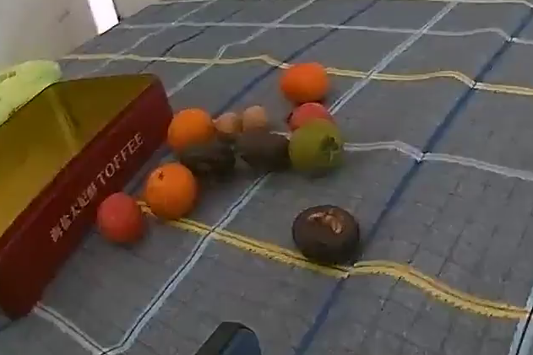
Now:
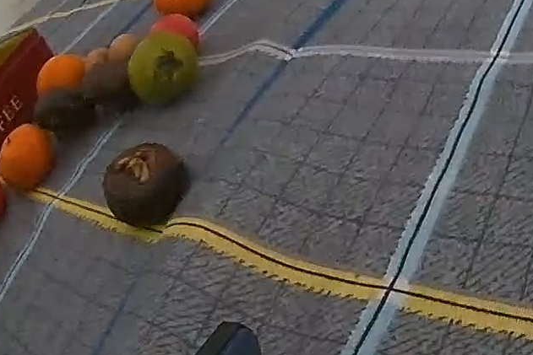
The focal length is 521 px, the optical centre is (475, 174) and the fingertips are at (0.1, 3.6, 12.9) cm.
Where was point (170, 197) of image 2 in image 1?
[353, 246]
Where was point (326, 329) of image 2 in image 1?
[495, 334]
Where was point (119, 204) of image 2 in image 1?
[314, 247]
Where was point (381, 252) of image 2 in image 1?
[521, 294]
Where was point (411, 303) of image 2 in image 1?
out of view
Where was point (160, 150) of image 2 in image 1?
[343, 212]
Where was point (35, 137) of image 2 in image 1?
[185, 177]
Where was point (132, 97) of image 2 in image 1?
[284, 164]
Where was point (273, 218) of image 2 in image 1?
[445, 270]
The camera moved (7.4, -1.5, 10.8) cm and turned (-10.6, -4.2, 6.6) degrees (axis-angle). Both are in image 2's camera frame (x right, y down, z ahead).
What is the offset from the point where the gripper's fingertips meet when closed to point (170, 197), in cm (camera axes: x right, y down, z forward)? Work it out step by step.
Same point in image 1: (353, 246)
Lens distortion: too large to triangulate
Estimated depth ≈ 17.6 cm
Right of the camera ≈ -11.8 cm
Down from the camera ≈ 0.9 cm
From the fingertips = (right, down, depth) - fingertips = (-11.8, 0.9, 17.6) - (0.1, 3.6, 12.9) = (-11.9, -2.7, 4.7) cm
Between the fingers? no
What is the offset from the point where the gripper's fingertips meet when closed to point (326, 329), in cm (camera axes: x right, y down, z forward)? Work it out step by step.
Same point in image 1: (495, 334)
Lens distortion: large, but it mostly cancels out here
Corrected for the turn = (495, 334) rotated by (10.6, 4.2, -6.6) degrees = (544, 229)
Parallax in x = 544 - 326 = 218 px
Pixels from centre = 544 - 475 = 69 px
Depth = (focal length × move right - pixels from centre × move ahead) / parallax = (521 × 7.4 - 69 × 10.8) / 218 = (3855.4 - 745.2) / 218 = 3110.2 / 218 = 14.3 cm
Right of the camera ≈ -4.4 cm
Down from the camera ≈ 4.5 cm
From the fingertips = (right, down, depth) - fingertips = (-4.4, 4.5, 14.3) - (0.1, 3.6, 12.9) = (-4.5, 0.9, 1.4) cm
Between the fingers? maybe
